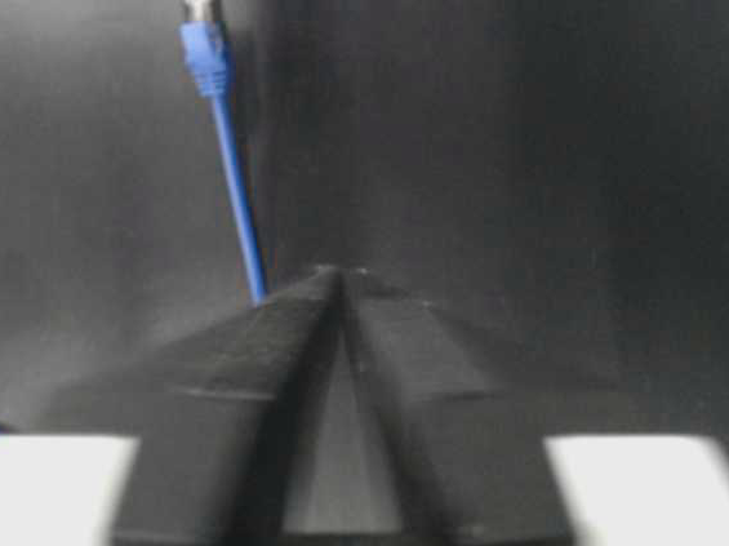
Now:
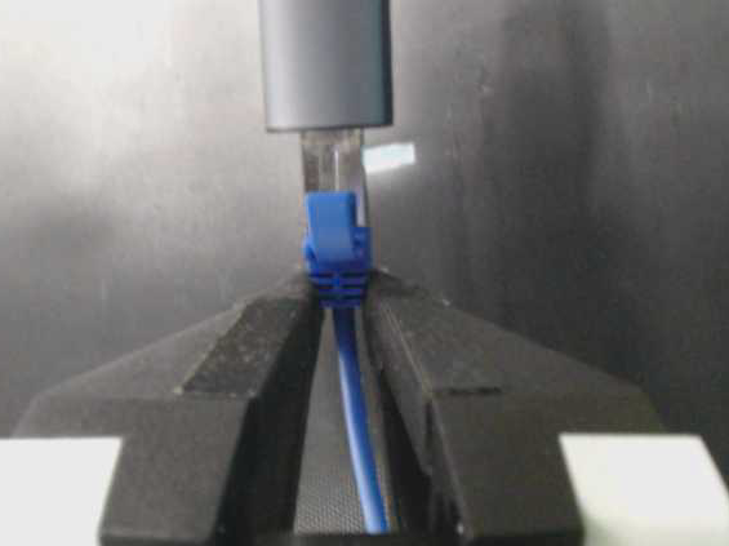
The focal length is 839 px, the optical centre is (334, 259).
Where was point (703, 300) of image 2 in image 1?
out of view
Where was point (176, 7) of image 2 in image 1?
out of view
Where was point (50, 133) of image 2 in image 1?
out of view
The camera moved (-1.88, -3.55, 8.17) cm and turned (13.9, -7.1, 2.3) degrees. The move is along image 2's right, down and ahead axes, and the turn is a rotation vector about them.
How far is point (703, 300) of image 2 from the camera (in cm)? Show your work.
Match in image 1: out of view, so can't triangulate
Depth ≈ 21.9 cm
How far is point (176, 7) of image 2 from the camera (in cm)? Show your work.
Match in image 1: out of view, so can't triangulate
Depth ≈ 25.8 cm
